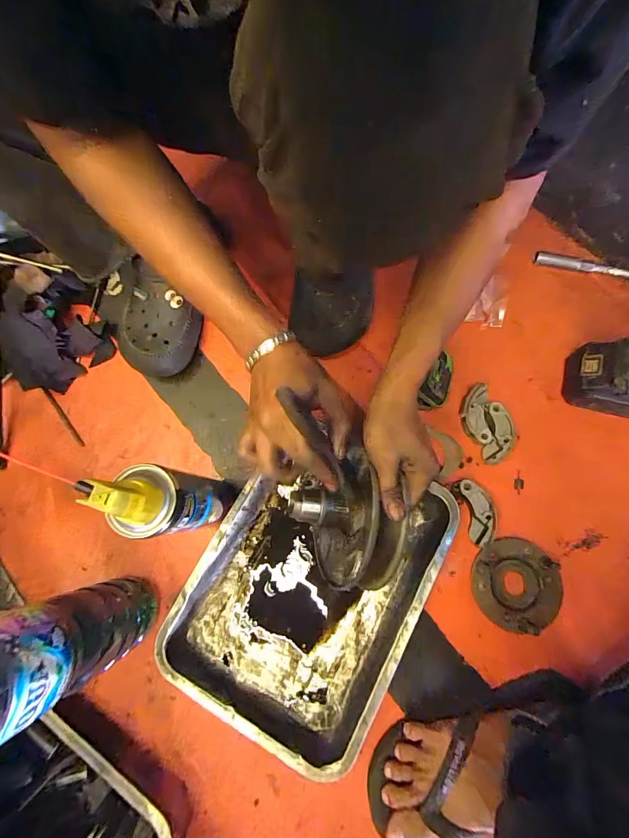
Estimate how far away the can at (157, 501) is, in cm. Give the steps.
Opposite edges: (99, 511), (235, 484)
Real span ≈ 14.8 cm
Apparent span = √((235 − 99)² + (511 − 484)²) = 139 px
Focal length ≈ 360 px
Distance from the camera = focal length × real span ÷ apparent span = 360 × 14.8 ÷ 139 = 38.3 cm
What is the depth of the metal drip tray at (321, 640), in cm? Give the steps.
Opposite edges: (437, 483), (292, 770)
Real span ≈ 40.2 cm
Apparent span = √((437 − 292)² + (770 − 483)²) = 322 px
Distance from the camera = focal length × real span ÷ apparent span = 360 × 40.2 ÷ 322 = 44.9 cm
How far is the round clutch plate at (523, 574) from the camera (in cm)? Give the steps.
Opposite edges: (517, 537), (517, 634)
Real span ≈ 12.1 cm
Apparent span = 634 − 537 = 97 px
Distance from the camera = focal length × real span ÷ apparent span = 360 × 12.1 ÷ 97 = 44.9 cm
